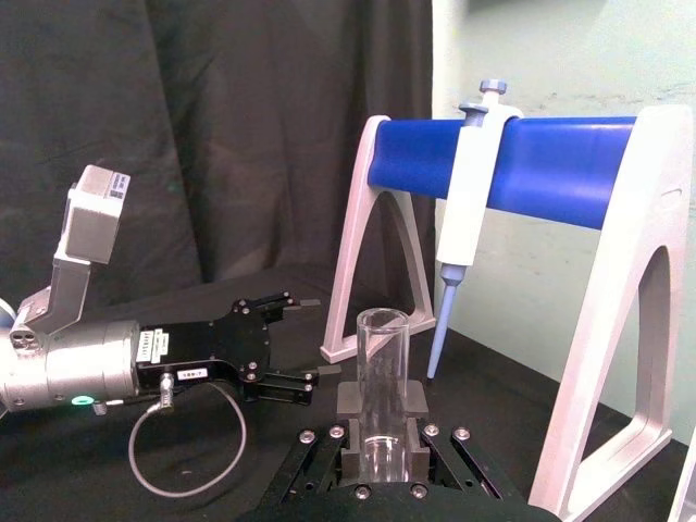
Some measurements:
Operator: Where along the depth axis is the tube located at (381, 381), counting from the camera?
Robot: 14.2 centimeters
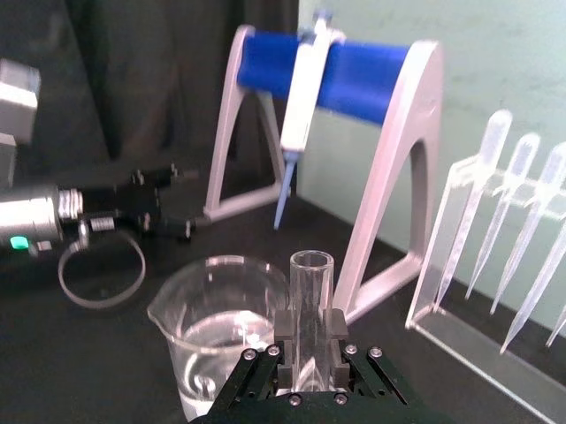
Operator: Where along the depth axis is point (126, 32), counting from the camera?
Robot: 67.4 centimeters
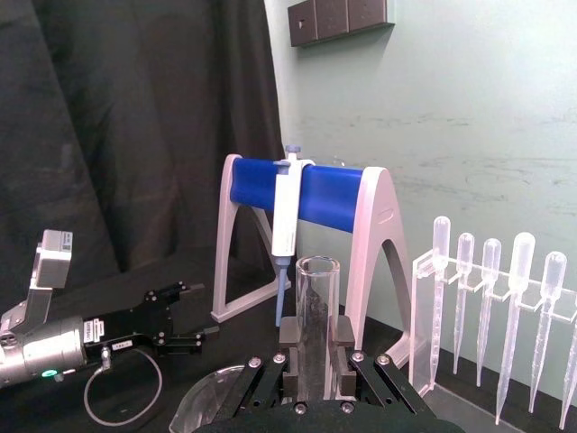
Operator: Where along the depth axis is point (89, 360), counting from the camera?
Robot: 40.3 centimeters
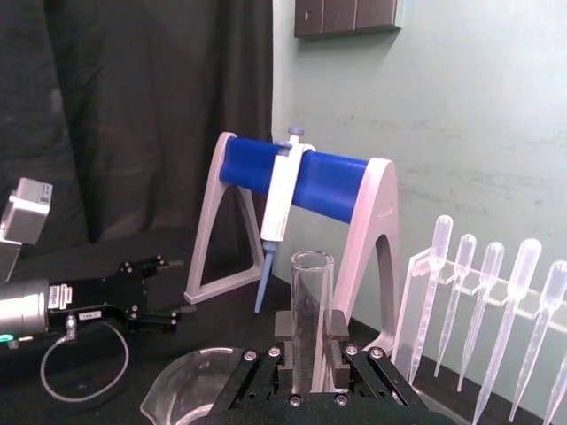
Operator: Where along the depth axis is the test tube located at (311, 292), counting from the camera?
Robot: 14.1 centimeters
